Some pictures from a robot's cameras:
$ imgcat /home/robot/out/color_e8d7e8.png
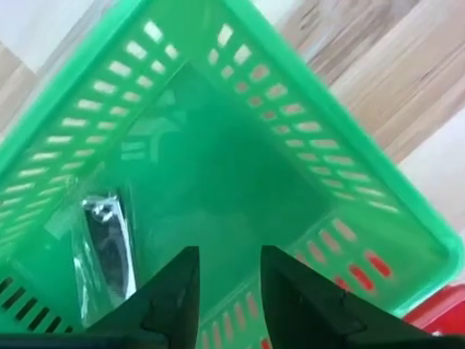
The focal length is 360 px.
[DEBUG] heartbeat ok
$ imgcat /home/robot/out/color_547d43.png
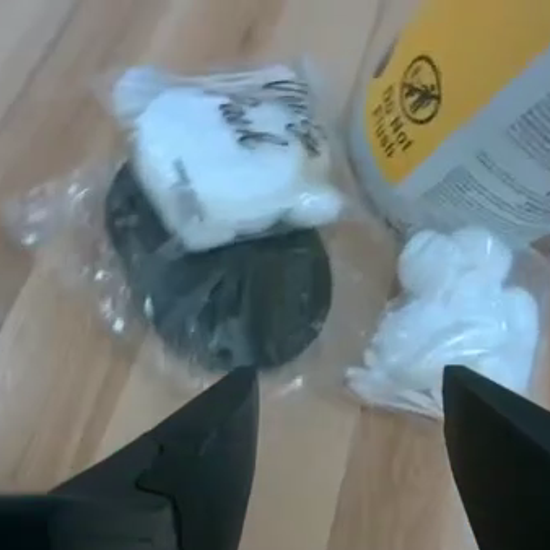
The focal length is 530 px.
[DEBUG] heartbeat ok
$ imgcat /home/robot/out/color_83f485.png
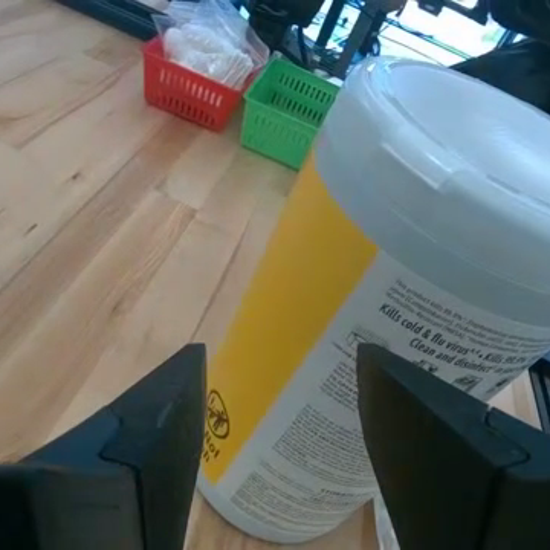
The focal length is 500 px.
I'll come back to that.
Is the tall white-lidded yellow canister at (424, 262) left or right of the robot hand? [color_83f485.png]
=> Right.
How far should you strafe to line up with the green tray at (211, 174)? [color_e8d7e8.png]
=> Left: 0.6 cm.
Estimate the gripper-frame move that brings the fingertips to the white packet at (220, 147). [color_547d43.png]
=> Left: 4.2 cm; up: 4.2 cm; forward: 9.1 cm.
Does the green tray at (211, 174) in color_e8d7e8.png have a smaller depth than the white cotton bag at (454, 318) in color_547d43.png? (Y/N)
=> Y.
